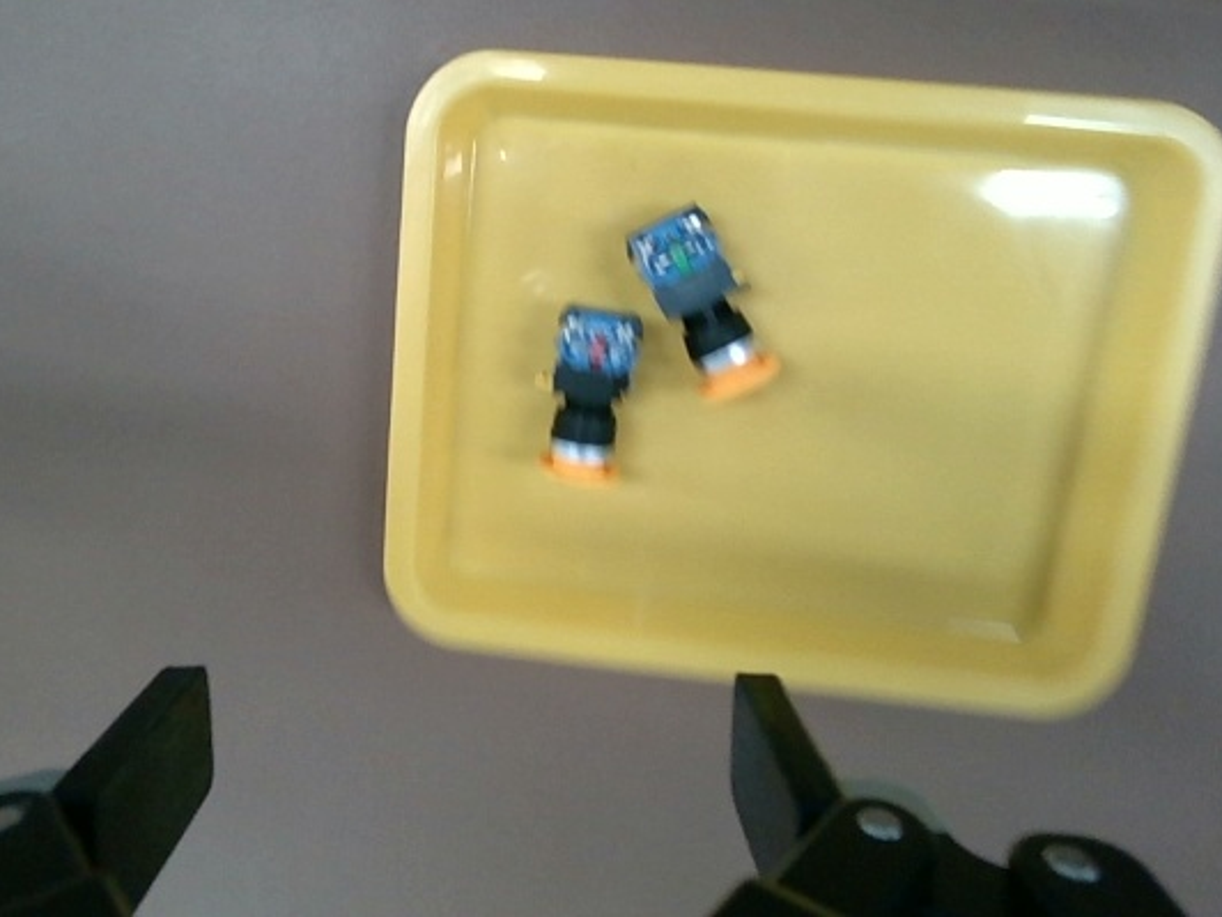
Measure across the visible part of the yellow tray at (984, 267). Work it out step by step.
Real size: about 33.7 cm
Edge pixels: (396, 349), (1188, 415)
Size in the image = sqrt((1188 - 396)^2 + (415 - 349)^2) = 795 px
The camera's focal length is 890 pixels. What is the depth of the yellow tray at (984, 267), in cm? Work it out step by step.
Distance = focal length * real size / size in the image = 890 * 33.7 / 795 = 37.7 cm
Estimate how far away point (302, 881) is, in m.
0.48
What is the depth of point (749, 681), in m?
0.14
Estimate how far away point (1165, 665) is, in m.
0.41
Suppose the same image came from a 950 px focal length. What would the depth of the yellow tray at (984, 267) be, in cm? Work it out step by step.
Distance = focal length * real size / size in the image = 950 * 33.7 / 795 = 40.3 cm
